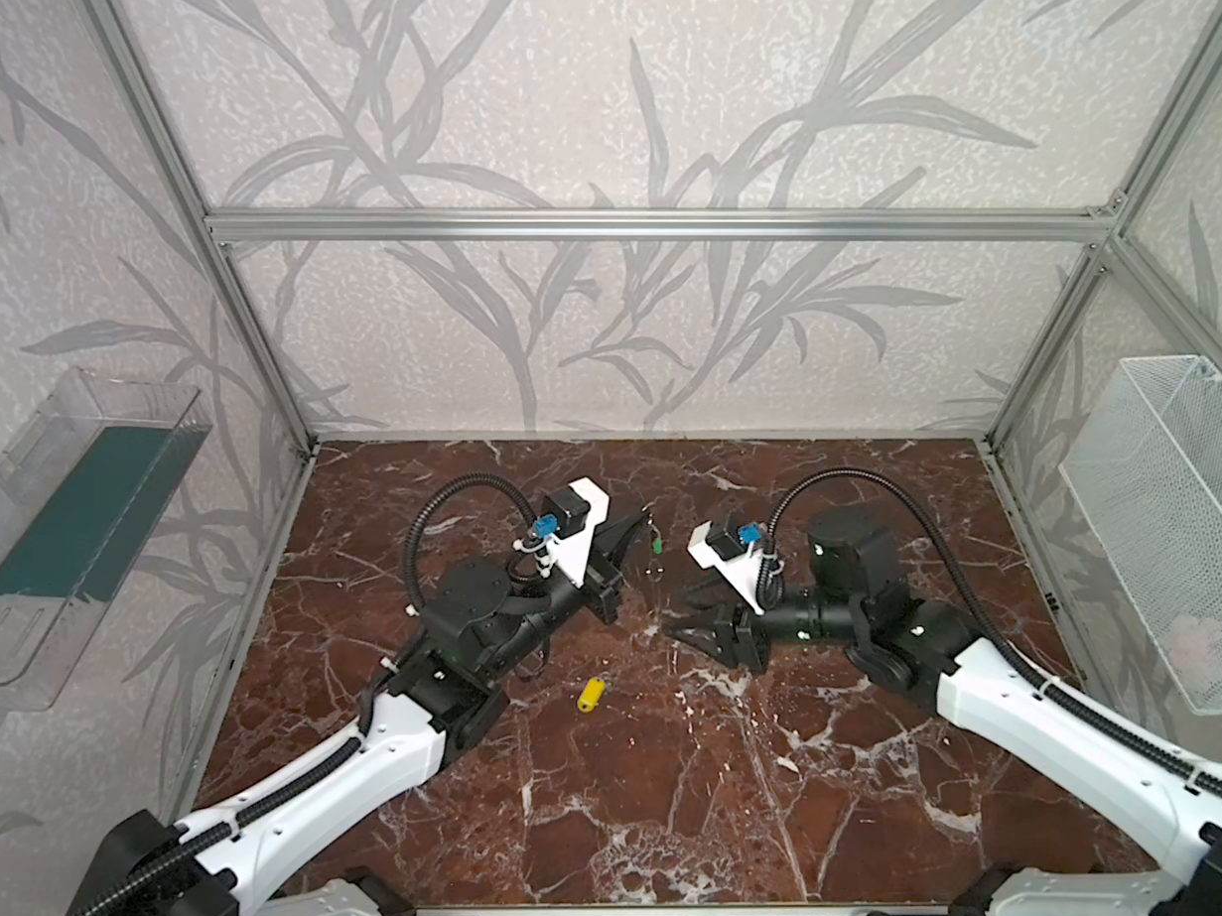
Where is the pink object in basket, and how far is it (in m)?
(1197, 651), 0.745 m
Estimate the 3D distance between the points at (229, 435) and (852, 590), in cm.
90.8
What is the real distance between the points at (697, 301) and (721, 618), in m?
0.585
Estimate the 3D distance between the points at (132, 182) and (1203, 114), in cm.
124.3
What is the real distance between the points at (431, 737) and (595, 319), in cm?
72.3
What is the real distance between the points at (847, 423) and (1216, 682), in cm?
65.8
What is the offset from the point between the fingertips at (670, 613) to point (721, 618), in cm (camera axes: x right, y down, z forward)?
4.1, -0.7, -7.6
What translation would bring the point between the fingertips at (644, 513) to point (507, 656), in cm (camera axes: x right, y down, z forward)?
-11.9, 12.0, -7.9
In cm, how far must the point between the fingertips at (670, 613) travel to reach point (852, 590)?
19.3
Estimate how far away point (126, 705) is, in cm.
84.8
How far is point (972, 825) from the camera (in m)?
0.844
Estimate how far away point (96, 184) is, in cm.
79.4
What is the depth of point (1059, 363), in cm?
112.2
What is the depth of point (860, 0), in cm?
79.1
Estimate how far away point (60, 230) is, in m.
0.745
